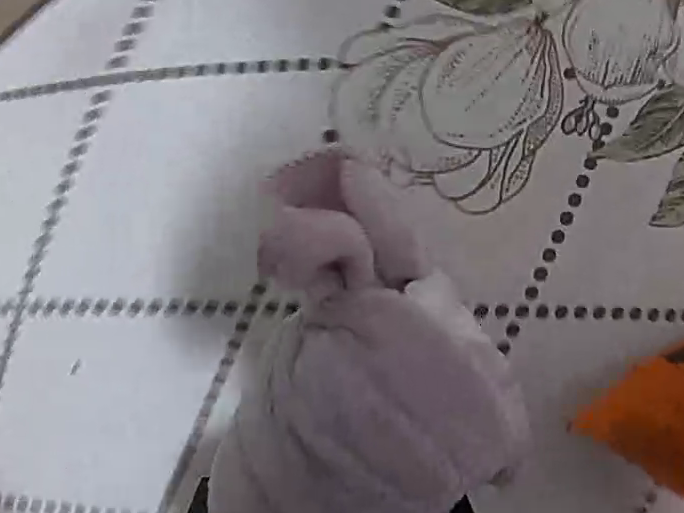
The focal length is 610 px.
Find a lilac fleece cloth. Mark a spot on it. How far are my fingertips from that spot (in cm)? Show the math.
Where the fingertips would meet: pixel (325, 492), depth ≈ 13.1 cm
Lilac fleece cloth: pixel (379, 408), depth ≈ 8.8 cm
Ahead = object depth - fingertip depth = 8.8 - 13.1 = -4.3 cm
Right of the fingertips ≈ 0.8 cm
Down from the fingertips ≈ -2.4 cm
Straight-line distance = sqrt(ahead^2 + right^2 + down^2) = sqrt((-4.3)^2 + 0.8^2 + (-2.4)^2) = 5.0 cm
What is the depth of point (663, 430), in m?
0.105
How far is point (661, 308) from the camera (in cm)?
12.1
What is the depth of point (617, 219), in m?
0.119
